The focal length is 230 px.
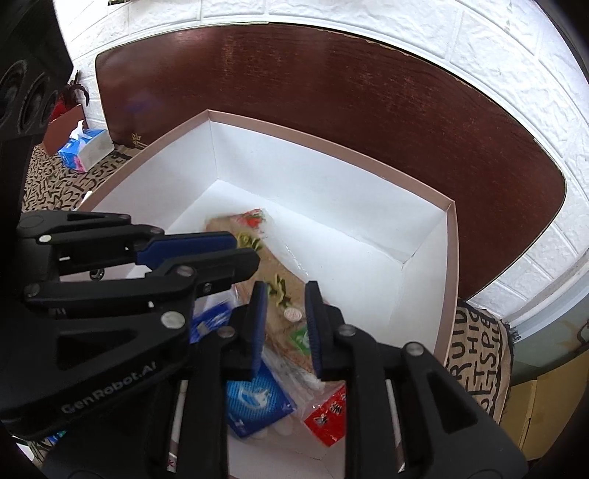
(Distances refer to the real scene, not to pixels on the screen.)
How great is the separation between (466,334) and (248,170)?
367mm

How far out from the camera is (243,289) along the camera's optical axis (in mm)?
204

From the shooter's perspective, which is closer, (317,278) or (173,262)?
(173,262)

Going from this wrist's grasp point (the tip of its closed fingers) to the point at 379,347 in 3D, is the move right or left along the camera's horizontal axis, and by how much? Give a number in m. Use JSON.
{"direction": "right", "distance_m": 0.033}

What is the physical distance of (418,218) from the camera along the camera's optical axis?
205 mm

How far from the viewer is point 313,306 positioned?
0.10 meters

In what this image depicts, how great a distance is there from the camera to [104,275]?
19.3 cm

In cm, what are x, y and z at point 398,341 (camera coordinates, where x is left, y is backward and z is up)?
(-10.0, -16.9, -9.9)

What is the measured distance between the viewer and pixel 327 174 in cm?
23.0

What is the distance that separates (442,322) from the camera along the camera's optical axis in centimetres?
11.5

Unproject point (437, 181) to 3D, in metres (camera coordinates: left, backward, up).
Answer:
(-0.143, -0.177, 0.047)

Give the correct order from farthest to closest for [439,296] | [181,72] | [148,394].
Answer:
1. [181,72]
2. [439,296]
3. [148,394]

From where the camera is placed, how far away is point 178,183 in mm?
253

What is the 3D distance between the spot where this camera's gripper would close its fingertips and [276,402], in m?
0.10

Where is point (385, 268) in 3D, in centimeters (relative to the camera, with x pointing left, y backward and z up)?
(-11.9, -25.5, -4.5)

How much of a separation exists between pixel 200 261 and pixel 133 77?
1.311 ft

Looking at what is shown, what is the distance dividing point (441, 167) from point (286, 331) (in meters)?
0.20

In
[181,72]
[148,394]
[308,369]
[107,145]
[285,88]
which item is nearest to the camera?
[148,394]

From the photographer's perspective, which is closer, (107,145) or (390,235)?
(390,235)

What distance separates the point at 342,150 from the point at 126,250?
0.19 m

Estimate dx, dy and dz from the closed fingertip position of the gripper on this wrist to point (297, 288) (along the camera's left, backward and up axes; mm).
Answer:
(-9, -86, -19)

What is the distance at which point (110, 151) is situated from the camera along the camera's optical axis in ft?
1.23

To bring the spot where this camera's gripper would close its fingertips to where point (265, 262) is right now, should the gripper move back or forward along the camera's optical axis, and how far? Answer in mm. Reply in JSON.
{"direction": "forward", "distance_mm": 100}

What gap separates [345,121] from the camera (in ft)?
0.62

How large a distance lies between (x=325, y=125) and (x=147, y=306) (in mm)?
207

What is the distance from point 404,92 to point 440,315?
17.5 centimetres

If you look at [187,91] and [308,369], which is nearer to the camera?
[308,369]
